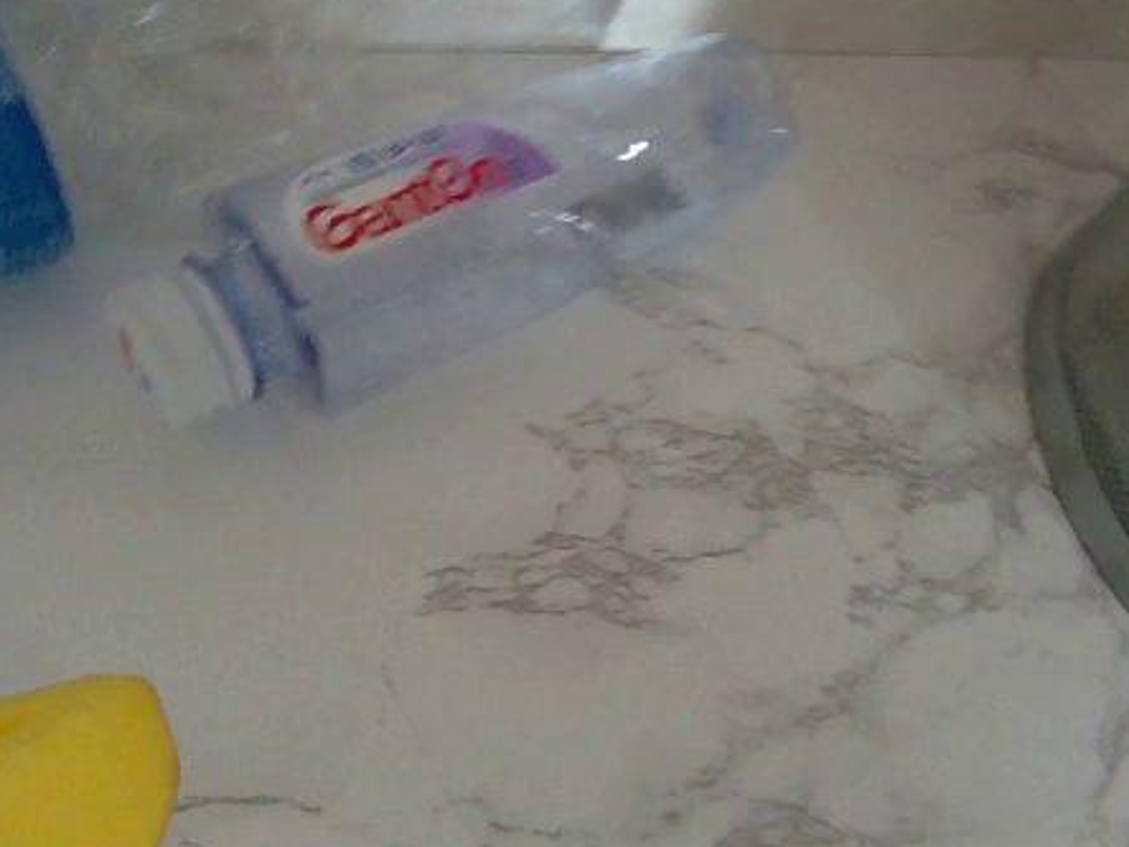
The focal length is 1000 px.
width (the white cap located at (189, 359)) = 2.3 centimetres
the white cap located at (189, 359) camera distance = 20.3 centimetres
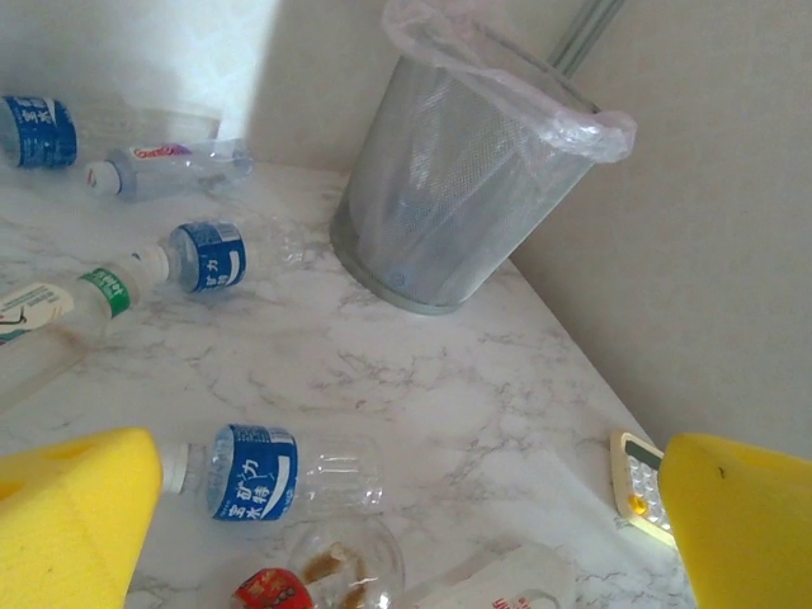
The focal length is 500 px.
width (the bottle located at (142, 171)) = 5.4 centimetres
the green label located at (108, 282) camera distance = 38.1 centimetres
